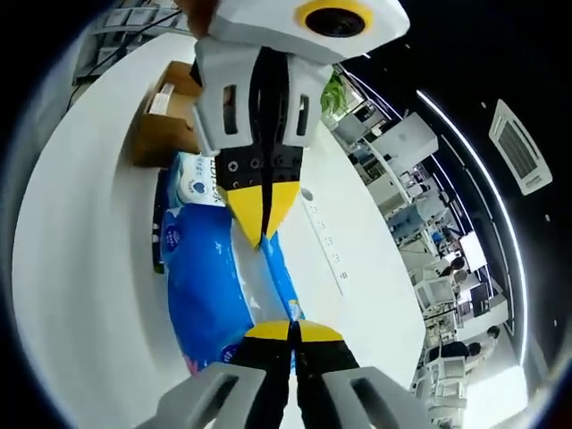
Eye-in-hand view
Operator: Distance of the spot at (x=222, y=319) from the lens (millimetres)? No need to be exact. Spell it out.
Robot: ninety-three millimetres
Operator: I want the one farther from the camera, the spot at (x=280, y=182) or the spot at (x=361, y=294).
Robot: the spot at (x=361, y=294)
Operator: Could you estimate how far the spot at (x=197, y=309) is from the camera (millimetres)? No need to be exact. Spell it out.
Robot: ninety-one millimetres
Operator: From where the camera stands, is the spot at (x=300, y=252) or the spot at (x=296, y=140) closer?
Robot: the spot at (x=296, y=140)
